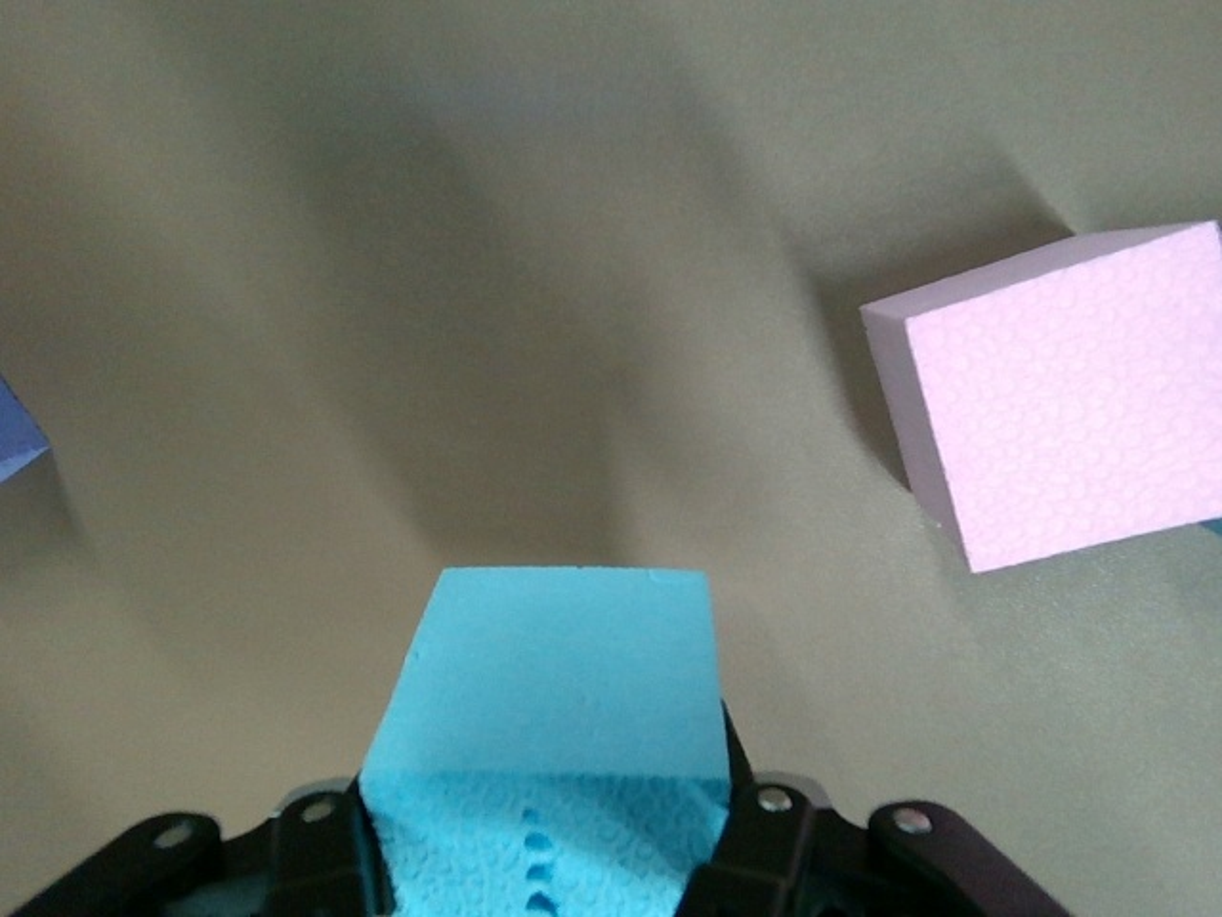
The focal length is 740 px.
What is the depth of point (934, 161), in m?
0.199
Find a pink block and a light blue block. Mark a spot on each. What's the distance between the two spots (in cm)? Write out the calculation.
Pink block: at (1051, 373), depth: about 15.1 cm
Light blue block: at (545, 774), depth: about 11.0 cm
Difference in the image plane: about 12.0 cm
Depth difference = 15.1 - 11.0 = 4.1 cm
Straight-line distance = sqrt(difference in the image plane^2 + depth difference^2) = sqrt(12.0^2 + 4.1^2) = 12.7 cm
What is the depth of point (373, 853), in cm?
11.4
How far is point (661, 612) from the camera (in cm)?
14.9
